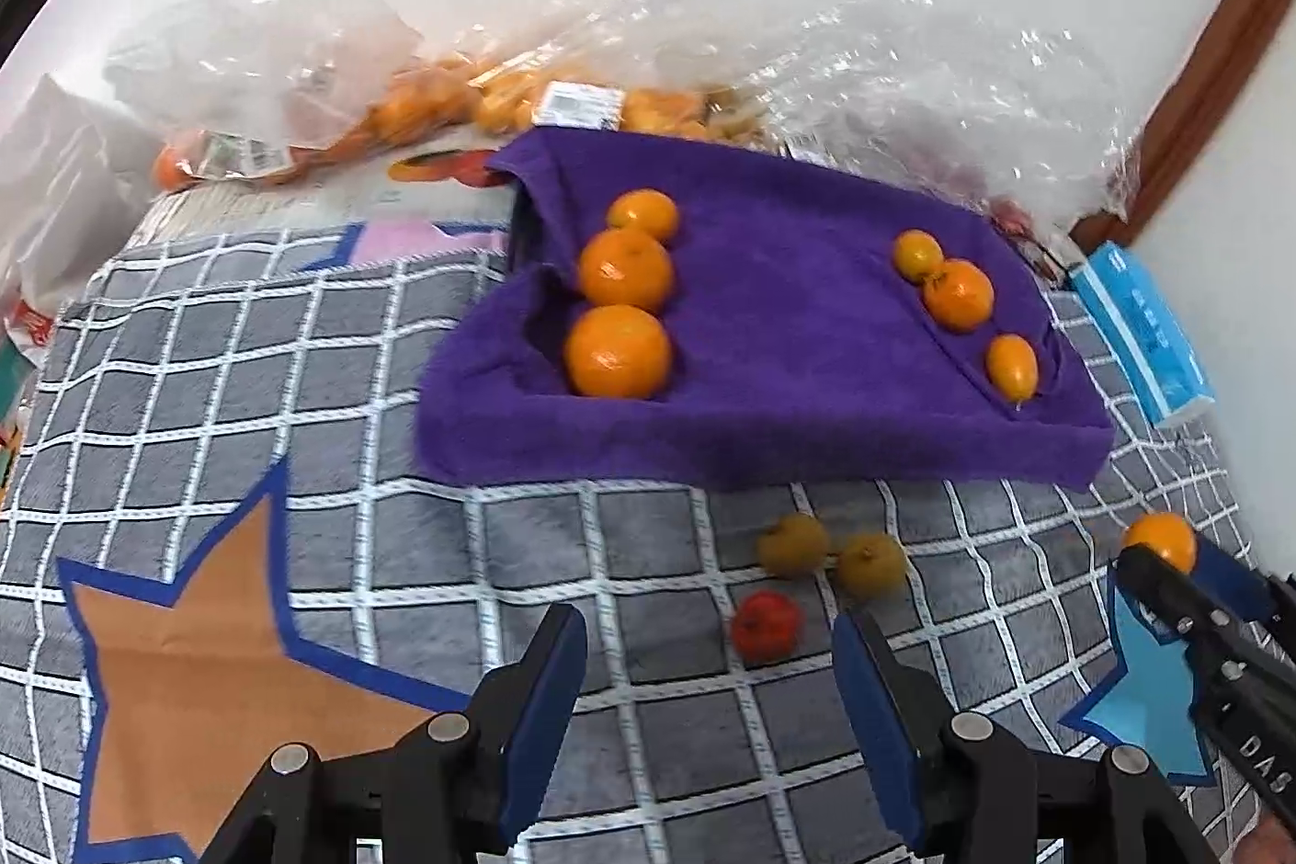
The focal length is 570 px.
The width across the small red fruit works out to 2.6cm.
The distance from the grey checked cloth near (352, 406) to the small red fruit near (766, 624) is 17.4cm.
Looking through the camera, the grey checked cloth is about 18.8cm away.
